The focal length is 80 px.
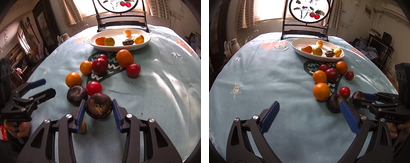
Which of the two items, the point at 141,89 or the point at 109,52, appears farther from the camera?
the point at 109,52

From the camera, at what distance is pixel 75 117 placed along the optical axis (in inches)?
3.00

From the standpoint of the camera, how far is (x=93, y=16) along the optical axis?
884mm

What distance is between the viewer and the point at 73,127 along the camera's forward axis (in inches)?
2.53

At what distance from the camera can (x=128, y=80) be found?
0.526 ft

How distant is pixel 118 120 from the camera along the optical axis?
0.08 m

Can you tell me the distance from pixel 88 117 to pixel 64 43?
51.2 cm

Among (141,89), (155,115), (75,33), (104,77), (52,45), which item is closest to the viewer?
(155,115)

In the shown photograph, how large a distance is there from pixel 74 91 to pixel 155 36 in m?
0.44

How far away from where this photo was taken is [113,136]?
0.10 m

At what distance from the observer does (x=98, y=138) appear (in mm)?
100

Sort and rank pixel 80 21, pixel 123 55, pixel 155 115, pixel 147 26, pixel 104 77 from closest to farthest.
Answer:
pixel 155 115, pixel 123 55, pixel 104 77, pixel 147 26, pixel 80 21

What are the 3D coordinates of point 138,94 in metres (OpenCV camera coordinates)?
(0.074, 0.025, 0.132)

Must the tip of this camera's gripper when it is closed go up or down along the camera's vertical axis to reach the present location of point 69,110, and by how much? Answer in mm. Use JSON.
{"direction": "down", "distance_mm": 23}

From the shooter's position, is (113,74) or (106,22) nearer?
(113,74)

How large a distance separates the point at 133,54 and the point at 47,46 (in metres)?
2.02

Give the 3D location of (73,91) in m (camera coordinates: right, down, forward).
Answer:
(-0.053, 0.020, 0.150)

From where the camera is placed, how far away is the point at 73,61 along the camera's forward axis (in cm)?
27.3

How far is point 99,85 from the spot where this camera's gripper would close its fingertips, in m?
0.03

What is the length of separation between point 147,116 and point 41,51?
2.17 metres

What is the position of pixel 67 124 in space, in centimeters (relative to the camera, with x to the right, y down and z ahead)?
(-3.2, 4.2, 6.3)

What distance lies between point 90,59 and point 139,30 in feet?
0.93

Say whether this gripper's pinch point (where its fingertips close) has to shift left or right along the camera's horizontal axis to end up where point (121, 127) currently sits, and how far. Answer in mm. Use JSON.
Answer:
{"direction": "right", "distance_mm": 21}

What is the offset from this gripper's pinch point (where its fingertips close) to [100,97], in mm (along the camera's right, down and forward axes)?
(0, -13, -18)

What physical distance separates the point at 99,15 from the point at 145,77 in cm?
58.1

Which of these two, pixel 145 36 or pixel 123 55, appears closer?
pixel 123 55

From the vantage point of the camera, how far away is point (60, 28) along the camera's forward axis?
3.906 ft
